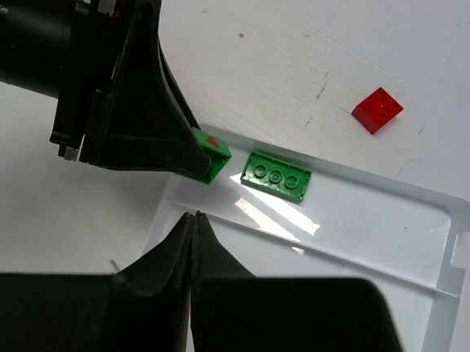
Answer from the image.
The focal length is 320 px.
Of the two candidates, the green lego seen at (267, 174) and the white tray seen at (361, 225), the one nearest the TCP is the green lego.
Measured left/right from the fingertips, the small red studded plastic brick seen at (378, 109) sits 17.0 centimetres to the right.
Seen from the wrist camera, the green brick seen at (218, 151) is offset from the fingertips by 1.3 centimetres to the right.
The estimated depth of the green brick seen at (218, 151) from the camera is 23.0 centimetres.
